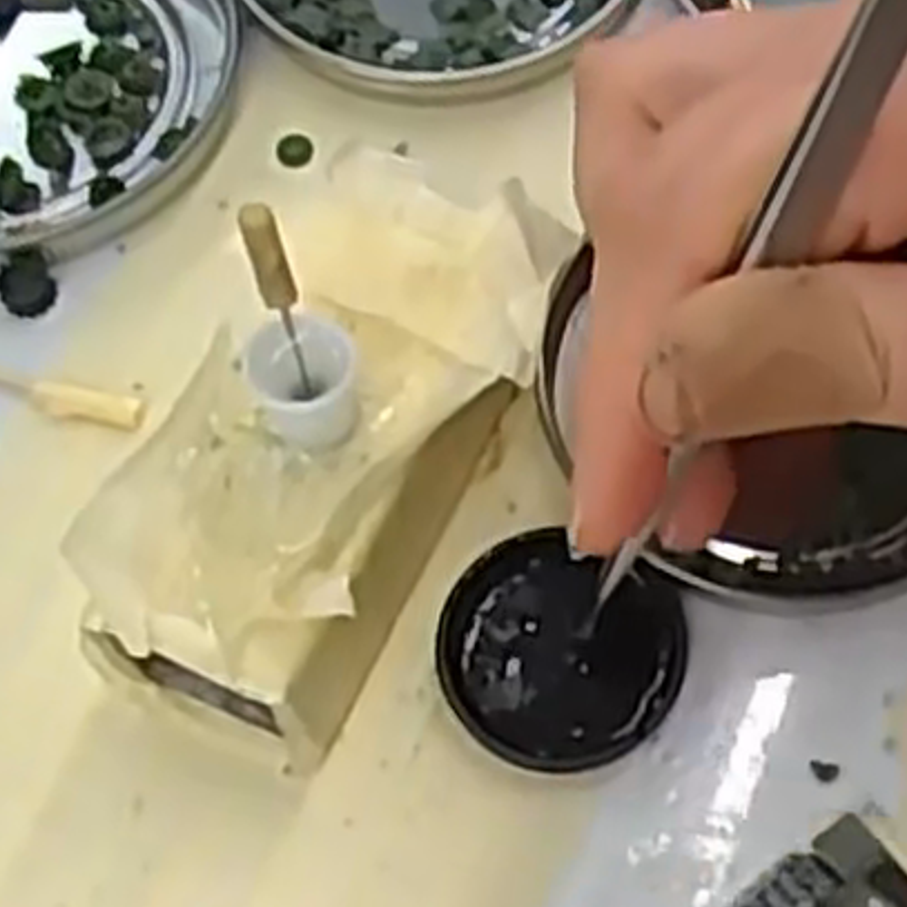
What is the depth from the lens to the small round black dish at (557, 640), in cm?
24.3
